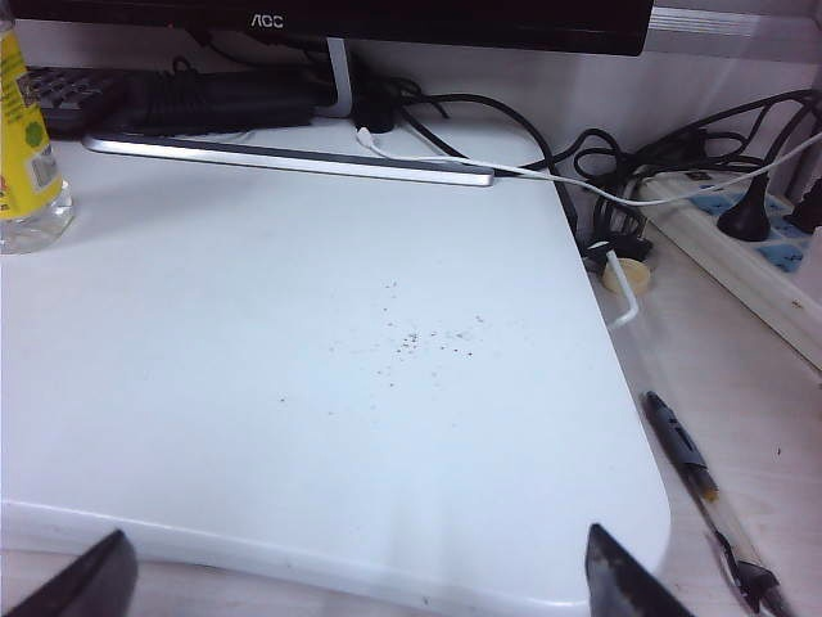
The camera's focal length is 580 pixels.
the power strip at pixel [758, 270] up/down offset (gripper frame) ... 4.2 in down
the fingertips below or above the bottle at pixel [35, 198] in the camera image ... below
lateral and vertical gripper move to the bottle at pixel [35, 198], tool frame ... 7.9 in left and 1.3 in down
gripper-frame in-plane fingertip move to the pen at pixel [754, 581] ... 5.7 in right and 5.4 in down
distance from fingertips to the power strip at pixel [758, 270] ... 15.5 in
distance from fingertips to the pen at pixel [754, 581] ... 8.5 in
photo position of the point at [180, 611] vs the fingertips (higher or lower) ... lower
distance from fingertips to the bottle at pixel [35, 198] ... 12.2 in
